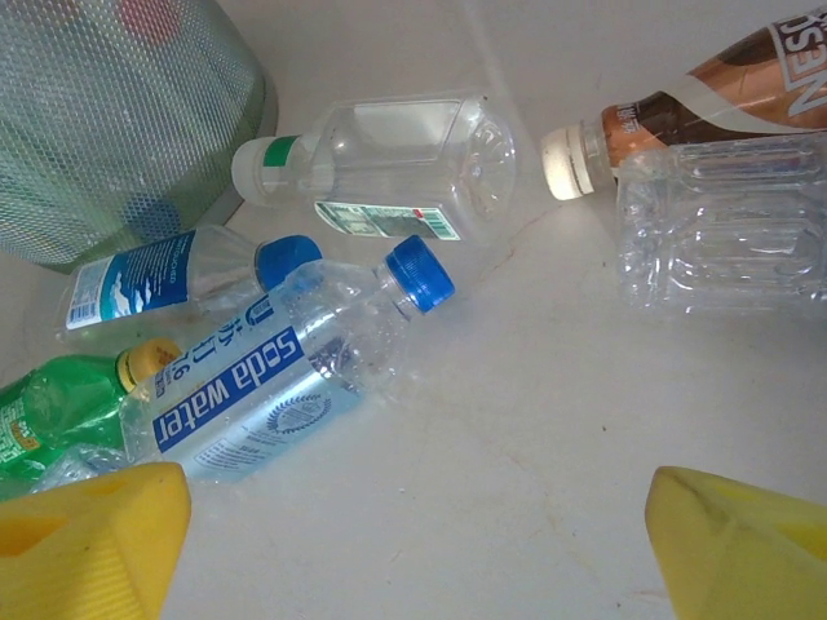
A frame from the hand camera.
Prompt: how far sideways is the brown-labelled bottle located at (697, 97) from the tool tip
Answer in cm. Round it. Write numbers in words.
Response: Right eleven centimetres.

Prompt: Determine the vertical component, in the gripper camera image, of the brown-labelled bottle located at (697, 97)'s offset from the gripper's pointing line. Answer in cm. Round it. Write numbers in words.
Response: Up six centimetres.

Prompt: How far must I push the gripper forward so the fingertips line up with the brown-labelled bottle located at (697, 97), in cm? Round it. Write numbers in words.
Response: Fourteen centimetres.

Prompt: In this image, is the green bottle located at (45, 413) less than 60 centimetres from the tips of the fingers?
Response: Yep.

